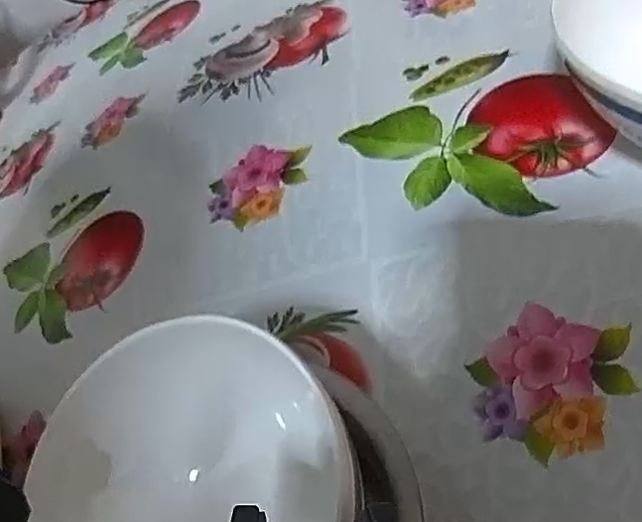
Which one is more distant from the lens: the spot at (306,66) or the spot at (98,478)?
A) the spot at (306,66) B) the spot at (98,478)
A
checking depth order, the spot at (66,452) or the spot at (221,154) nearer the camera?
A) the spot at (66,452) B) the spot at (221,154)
A
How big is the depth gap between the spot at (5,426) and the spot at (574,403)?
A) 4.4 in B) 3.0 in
A
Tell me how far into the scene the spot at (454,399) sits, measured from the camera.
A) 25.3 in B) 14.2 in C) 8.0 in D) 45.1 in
C
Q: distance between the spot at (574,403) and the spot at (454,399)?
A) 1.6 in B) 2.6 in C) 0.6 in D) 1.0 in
A
